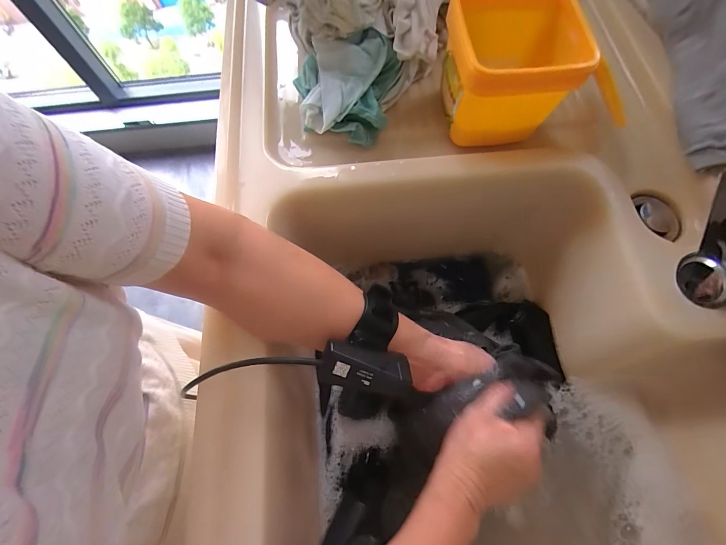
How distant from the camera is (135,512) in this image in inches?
11.03

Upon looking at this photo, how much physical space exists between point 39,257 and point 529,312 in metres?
0.47

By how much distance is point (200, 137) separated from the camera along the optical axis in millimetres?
1345

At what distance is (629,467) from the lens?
0.40 meters

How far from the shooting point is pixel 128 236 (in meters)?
0.19

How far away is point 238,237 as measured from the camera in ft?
0.84

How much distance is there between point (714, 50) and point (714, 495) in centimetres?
48.2

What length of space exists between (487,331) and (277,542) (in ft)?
1.09

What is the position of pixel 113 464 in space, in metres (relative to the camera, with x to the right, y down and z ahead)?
(-0.160, 0.123, 0.219)

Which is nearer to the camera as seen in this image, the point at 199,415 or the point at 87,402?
the point at 87,402

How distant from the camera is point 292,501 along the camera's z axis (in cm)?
36.7

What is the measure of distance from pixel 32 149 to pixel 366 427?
38.4 cm

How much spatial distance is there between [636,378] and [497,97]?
0.35 metres

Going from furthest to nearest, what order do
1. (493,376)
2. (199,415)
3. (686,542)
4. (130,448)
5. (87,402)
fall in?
(686,542), (493,376), (199,415), (130,448), (87,402)

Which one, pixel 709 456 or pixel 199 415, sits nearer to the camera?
pixel 199 415

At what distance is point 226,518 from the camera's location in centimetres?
28.0

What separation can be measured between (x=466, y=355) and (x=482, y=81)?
0.25m

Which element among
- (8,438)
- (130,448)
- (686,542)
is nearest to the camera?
(8,438)

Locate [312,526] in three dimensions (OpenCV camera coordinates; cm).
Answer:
(-5.4, 27.0, 36.4)

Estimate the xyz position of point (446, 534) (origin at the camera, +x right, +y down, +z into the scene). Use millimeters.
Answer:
(60, 188, 246)

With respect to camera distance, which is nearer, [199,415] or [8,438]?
[8,438]

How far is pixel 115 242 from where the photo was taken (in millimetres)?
185

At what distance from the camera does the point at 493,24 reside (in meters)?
0.36
